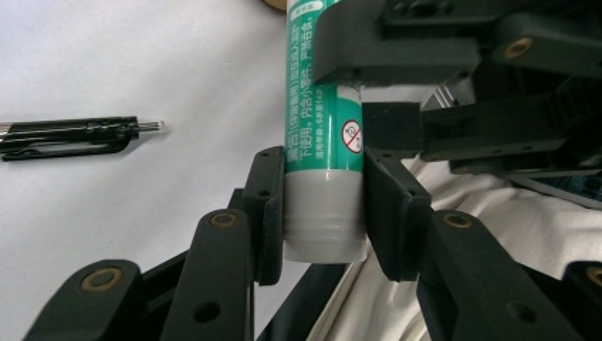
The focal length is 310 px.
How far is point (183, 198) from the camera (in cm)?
15.5
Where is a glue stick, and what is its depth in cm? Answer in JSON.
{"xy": [324, 107], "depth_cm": 8.8}
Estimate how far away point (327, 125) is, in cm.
8.7
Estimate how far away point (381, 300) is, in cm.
20.1
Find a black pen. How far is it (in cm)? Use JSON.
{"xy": [71, 134], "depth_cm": 12.7}
